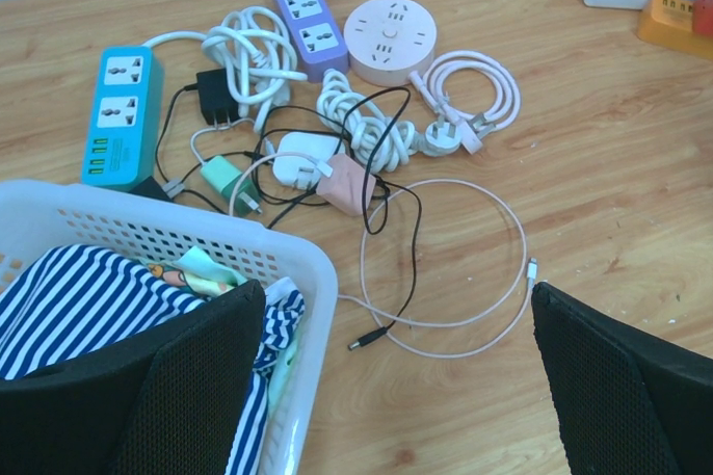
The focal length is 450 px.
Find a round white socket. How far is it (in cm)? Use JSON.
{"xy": [391, 32], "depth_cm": 48.1}
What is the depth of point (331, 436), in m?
0.361
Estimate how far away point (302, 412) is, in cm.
26.8
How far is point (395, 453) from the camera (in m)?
0.360
